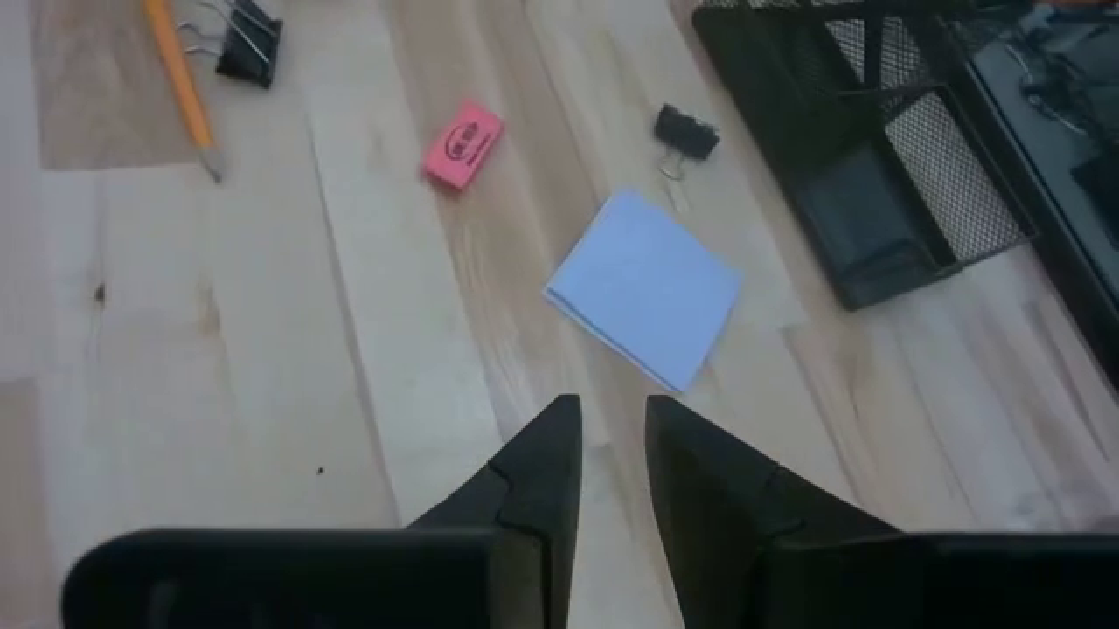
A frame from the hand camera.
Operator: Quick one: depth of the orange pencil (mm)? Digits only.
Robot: 218
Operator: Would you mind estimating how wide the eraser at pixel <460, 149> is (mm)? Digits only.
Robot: 22
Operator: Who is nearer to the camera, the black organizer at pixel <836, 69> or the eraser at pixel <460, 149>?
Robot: eraser
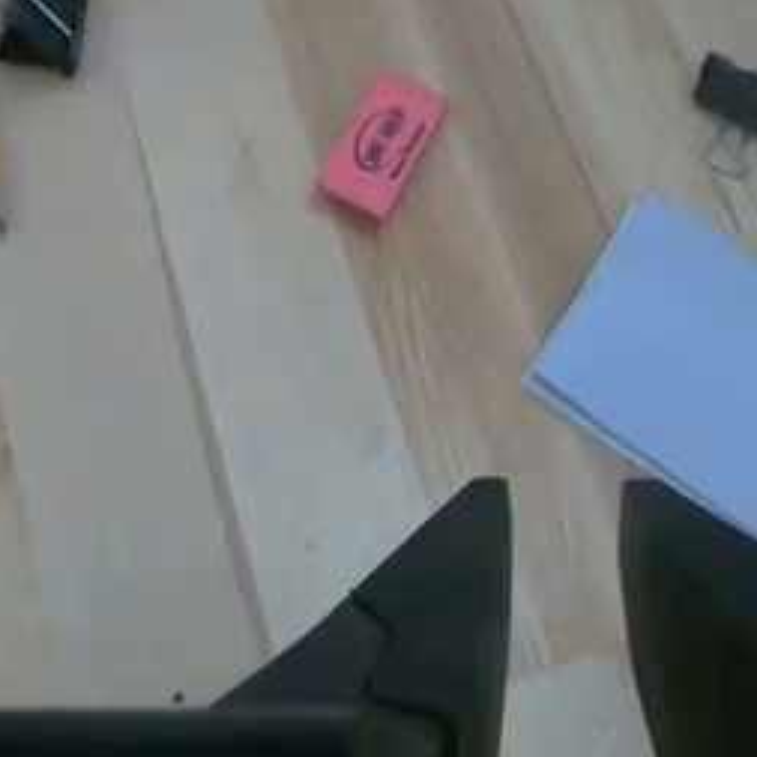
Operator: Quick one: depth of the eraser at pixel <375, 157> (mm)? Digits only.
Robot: 263
